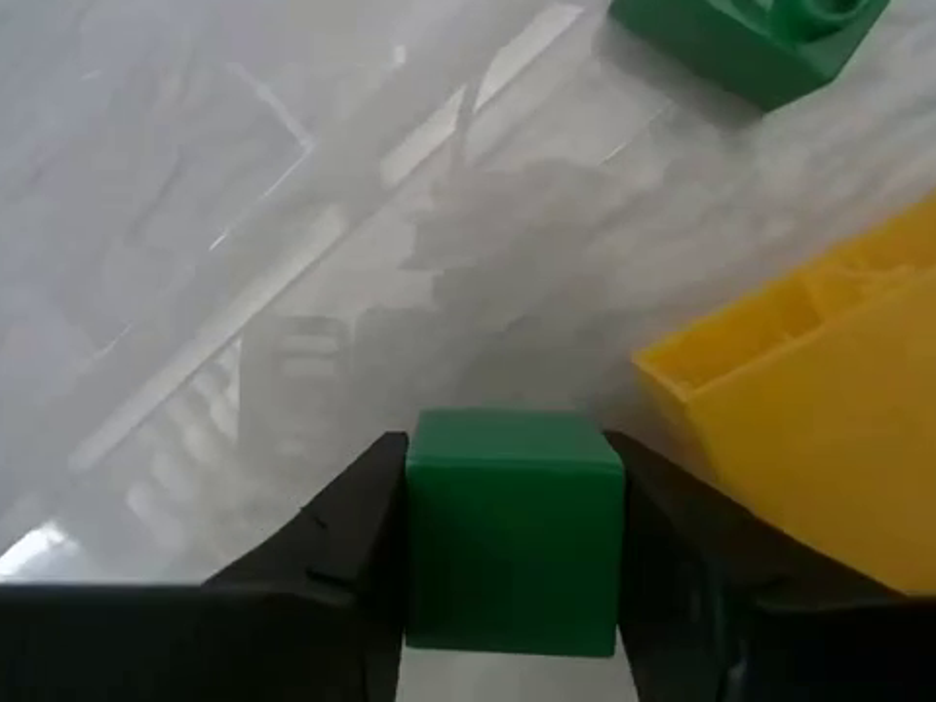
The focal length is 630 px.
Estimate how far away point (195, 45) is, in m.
0.113
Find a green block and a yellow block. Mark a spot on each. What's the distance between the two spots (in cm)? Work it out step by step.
Green block: at (511, 470), depth ≈ 8.3 cm
Yellow block: at (851, 390), depth ≈ 7.7 cm
Offset in the image plane ≈ 4.2 cm
Depth offset = 8.3 - 7.7 = 0.6 cm
Distance = sqrt(offset in the image plane^2 + depth offset^2) = sqrt(4.2^2 + 0.6^2) = 4.2 cm
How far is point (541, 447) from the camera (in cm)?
9.1
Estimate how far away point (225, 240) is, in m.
0.118
